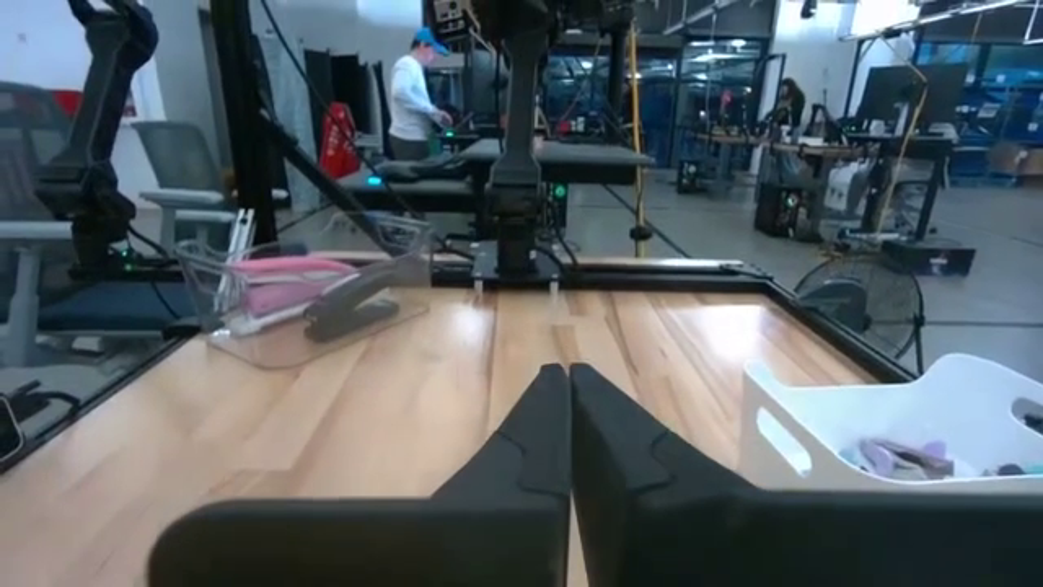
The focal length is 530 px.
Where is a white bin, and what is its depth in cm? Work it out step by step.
Position in the image: (983, 423)
Endpoints: (742, 423), (1020, 423)
Apparent span = 1020 − 742 = 278 px
Physical span ≈ 19.4 cm
Distance from the camera = focal length × physical span / apparent span = 530 × 19.4 / 278 = 37.0 cm
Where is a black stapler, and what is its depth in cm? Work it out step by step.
Position in the image: (338, 315)
Endpoints: (342, 284), (360, 328)
Apparent span = √((360 − 342)² + (328 − 284)²) = 48 px
Physical span ≈ 5.4 cm
Distance from the camera = focal length × physical span / apparent span = 530 × 5.4 / 48 = 59.6 cm
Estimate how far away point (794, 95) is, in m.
4.825
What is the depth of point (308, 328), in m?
0.577
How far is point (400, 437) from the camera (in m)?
0.416
